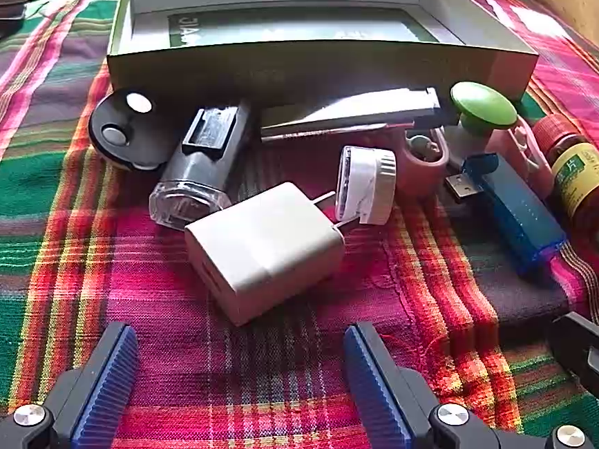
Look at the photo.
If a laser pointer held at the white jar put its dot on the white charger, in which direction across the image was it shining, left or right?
Left

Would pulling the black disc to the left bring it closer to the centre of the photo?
No

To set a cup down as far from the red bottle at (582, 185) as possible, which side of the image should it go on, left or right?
Left

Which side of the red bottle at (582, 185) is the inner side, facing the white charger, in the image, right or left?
Left

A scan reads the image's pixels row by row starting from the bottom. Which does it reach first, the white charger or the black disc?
The white charger

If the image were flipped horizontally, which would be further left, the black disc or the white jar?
The white jar

